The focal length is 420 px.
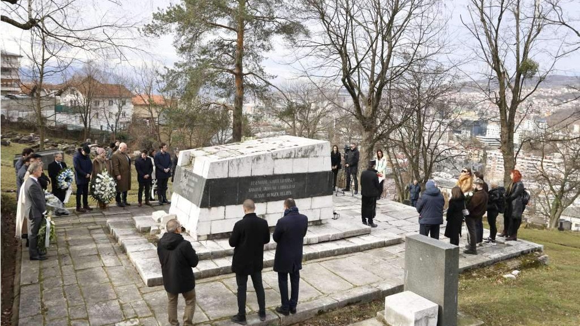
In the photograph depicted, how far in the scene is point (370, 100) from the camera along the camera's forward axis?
57.8 feet

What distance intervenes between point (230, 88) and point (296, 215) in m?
12.2

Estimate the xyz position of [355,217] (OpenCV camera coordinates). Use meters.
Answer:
(1.77, 1.46, 11.23)

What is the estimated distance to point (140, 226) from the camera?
8.75 m

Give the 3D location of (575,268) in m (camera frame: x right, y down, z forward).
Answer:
(6.41, 2.37, 9.38)

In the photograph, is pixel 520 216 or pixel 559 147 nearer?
pixel 520 216

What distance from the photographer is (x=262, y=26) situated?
16172 mm

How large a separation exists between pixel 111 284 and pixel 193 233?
6.22 feet

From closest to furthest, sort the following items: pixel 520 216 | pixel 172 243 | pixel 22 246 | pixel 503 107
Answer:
pixel 172 243 < pixel 22 246 < pixel 520 216 < pixel 503 107

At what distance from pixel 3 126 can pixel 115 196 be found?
29.7 meters

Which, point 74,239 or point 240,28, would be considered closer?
point 74,239

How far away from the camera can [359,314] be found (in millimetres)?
6066

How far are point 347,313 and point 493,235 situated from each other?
17.1 feet

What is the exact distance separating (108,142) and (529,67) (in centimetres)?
3262

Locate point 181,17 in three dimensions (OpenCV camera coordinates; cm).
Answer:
(-381, -511, 1462)

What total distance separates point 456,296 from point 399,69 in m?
12.9

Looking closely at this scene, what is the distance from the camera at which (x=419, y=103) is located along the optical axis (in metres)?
18.4

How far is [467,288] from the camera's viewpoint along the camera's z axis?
7.25 metres

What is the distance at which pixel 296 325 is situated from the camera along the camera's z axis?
5.61 m

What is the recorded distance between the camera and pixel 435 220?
26.1ft

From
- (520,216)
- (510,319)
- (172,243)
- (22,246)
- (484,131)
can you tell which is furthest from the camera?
(484,131)

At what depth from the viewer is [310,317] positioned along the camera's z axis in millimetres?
5809

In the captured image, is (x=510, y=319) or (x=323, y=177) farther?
(x=323, y=177)
